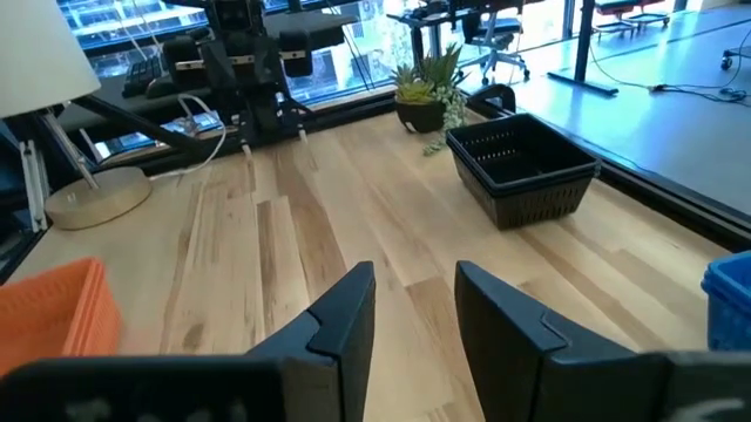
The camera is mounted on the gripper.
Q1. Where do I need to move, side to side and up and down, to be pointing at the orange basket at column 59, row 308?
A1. left by 31.7 cm, down by 15.7 cm

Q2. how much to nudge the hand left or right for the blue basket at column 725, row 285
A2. right by 19.8 cm

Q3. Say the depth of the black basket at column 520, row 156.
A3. 50.9 cm

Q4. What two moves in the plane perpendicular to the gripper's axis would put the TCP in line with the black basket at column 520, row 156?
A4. right by 17.6 cm, down by 5.3 cm

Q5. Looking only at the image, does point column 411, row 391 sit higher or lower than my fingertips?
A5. lower

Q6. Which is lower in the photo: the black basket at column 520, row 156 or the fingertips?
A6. the fingertips

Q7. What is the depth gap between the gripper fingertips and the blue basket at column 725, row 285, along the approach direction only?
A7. 10.3 cm

